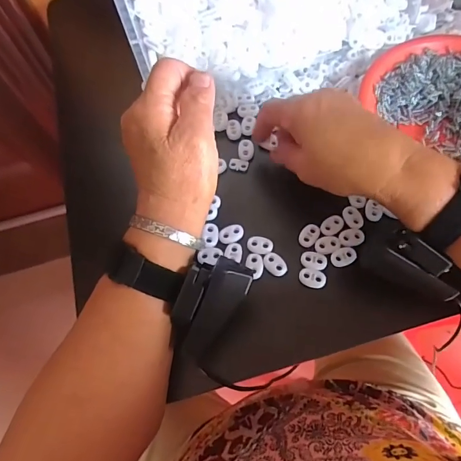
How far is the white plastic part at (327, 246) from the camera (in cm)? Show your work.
Opposite edges: (314, 245), (340, 245)
Actual size: about 2.3 cm
Apparent size = 340 - 314 = 26 px
Focal length: about 380 px
Distance from the camera = focal length * actual size / apparent size = 380 * 2.3 / 26 = 33.6 cm
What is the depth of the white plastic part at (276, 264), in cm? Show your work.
Opposite edges: (265, 255), (284, 274)
Actual size: about 2.4 cm
Apparent size = sqrt((284 - 265)^2 + (274 - 255)^2) = 27 px
Distance from the camera = focal length * actual size / apparent size = 380 * 2.4 / 27 = 33.8 cm
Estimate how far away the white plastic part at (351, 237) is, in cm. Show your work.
Opposite edges: (338, 237), (364, 237)
Actual size: about 2.3 cm
Apparent size = 364 - 338 = 26 px
Distance from the camera = focal length * actual size / apparent size = 380 * 2.3 / 26 = 33.6 cm
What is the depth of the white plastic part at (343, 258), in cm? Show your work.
Opposite edges: (330, 256), (356, 256)
Actual size: about 2.3 cm
Apparent size = 356 - 330 = 26 px
Distance from the camera = focal length * actual size / apparent size = 380 * 2.3 / 26 = 33.6 cm
